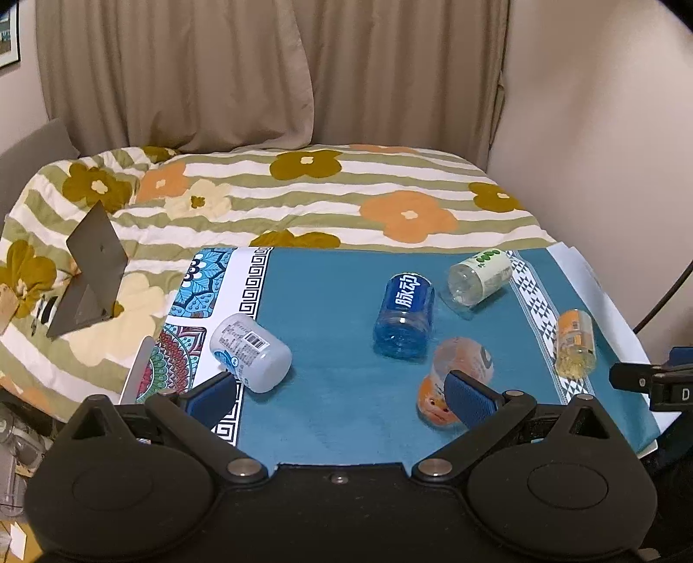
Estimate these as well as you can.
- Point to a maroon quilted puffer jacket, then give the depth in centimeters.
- This photo doesn't show any maroon quilted puffer jacket.
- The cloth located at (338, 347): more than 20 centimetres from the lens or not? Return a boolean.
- True
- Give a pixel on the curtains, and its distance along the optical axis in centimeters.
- (259, 73), 106 centimetres
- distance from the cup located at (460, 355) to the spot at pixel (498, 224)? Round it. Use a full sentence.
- The distance from the cup located at (460, 355) to the spot at pixel (498, 224) is 78 centimetres.
